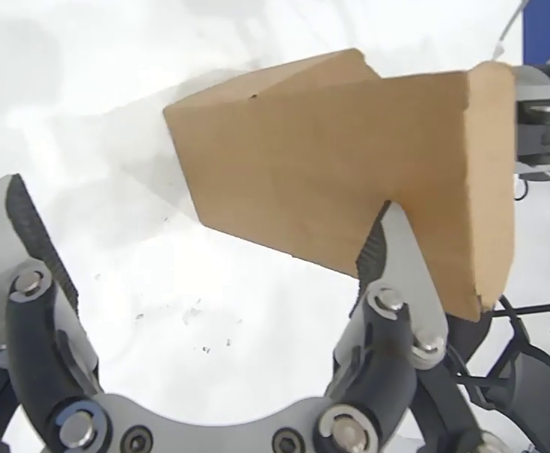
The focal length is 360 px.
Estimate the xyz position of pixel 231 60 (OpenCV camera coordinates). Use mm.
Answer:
(-27, -109, 226)

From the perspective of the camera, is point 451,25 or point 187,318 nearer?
point 187,318

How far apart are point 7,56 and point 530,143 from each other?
24.0cm

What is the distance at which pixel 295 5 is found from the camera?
254 mm

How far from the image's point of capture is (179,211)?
0.223 metres

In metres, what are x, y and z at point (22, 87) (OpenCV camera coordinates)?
(-0.118, -0.065, 0.145)

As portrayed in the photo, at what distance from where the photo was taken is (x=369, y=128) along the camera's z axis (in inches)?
4.62

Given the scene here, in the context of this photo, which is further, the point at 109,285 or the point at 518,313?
the point at 518,313

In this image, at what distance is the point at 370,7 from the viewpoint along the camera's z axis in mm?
312

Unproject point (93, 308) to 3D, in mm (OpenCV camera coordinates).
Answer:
(-104, 48, 197)

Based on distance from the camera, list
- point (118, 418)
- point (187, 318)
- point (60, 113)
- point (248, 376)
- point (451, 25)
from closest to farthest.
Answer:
1. point (118, 418)
2. point (60, 113)
3. point (187, 318)
4. point (248, 376)
5. point (451, 25)

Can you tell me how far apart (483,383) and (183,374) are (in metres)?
1.415

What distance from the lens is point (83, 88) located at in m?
0.165

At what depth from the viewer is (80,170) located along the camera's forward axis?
0.569ft

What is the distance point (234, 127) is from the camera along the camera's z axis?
0.157m

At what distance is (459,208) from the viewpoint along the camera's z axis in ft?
0.382

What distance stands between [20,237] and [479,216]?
0.129 meters

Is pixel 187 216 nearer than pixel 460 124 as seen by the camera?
No

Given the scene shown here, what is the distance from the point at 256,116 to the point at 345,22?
0.208 m

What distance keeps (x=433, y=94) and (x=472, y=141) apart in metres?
0.017

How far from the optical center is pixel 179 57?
0.200 meters

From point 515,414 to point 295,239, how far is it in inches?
60.92

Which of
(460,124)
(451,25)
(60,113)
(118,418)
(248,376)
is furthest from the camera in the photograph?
(451,25)
